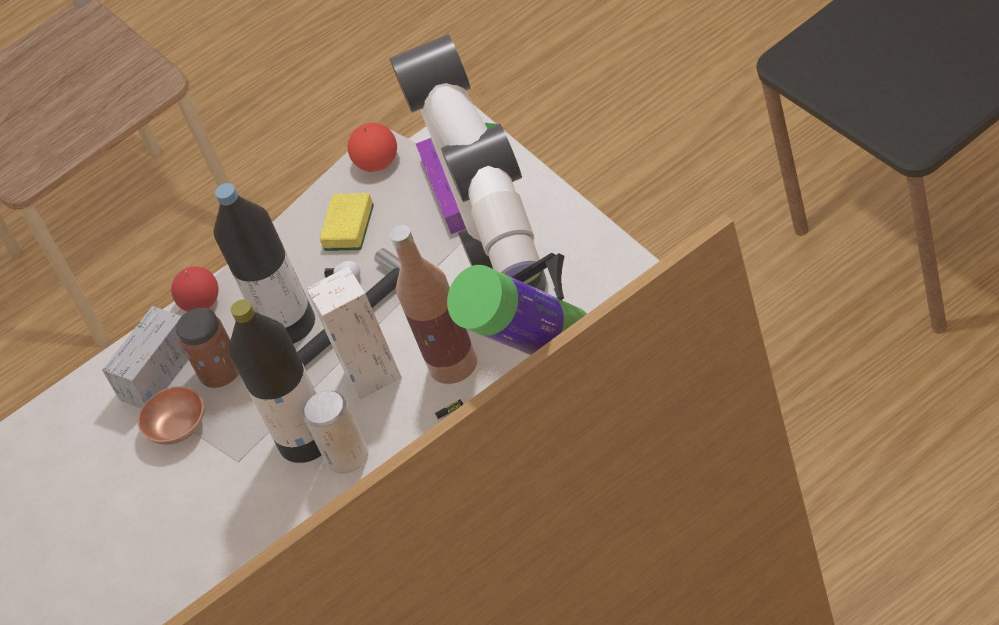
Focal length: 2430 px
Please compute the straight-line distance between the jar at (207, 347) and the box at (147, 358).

0.4 feet.

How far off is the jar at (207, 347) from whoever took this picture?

12.1 feet.

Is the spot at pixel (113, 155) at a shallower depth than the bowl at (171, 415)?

No.

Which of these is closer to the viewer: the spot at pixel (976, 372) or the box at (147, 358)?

The box at (147, 358).

